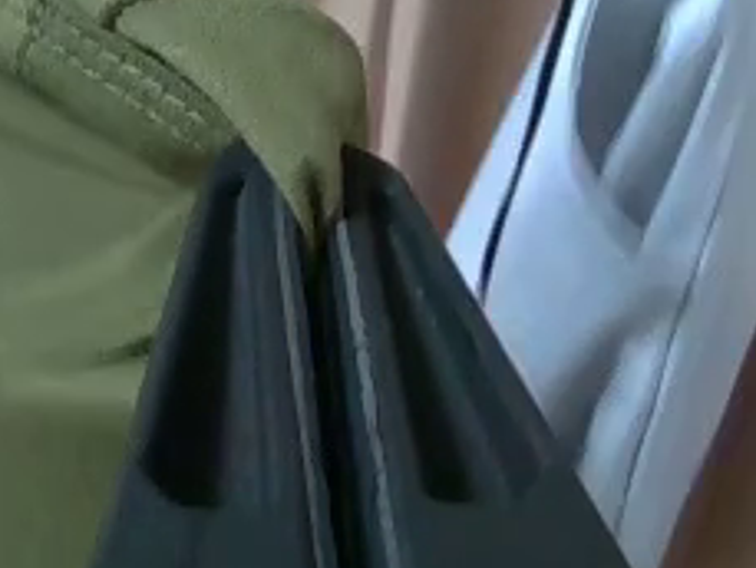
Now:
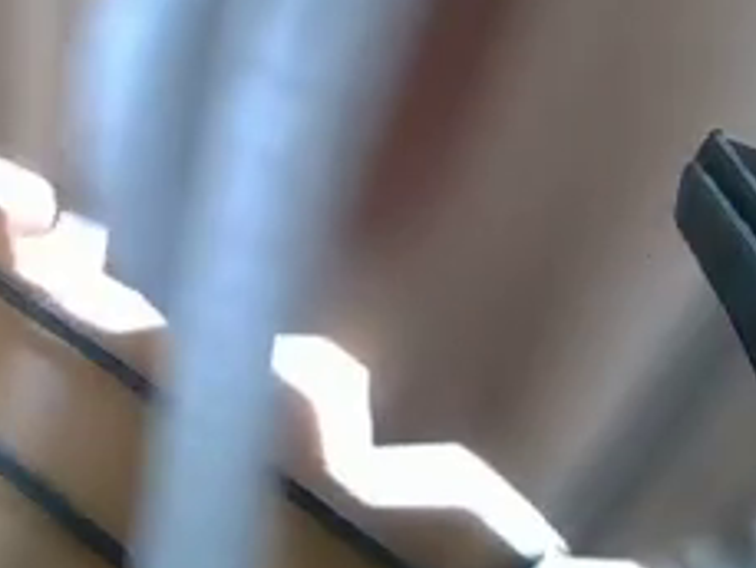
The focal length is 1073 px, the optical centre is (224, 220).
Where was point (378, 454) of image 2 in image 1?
out of view
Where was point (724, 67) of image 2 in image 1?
out of view
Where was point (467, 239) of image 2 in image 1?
out of view
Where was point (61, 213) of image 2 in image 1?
out of view
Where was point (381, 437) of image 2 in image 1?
out of view
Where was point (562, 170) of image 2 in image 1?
out of view
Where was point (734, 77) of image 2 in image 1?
out of view
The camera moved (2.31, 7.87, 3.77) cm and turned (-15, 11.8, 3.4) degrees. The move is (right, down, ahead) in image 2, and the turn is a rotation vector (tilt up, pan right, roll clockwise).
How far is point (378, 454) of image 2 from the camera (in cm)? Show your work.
Match in image 1: out of view, so can't triangulate
Estimated depth ≈ 106.3 cm
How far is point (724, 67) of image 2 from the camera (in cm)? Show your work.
Match in image 1: out of view, so can't triangulate
Estimated depth ≈ 63.8 cm
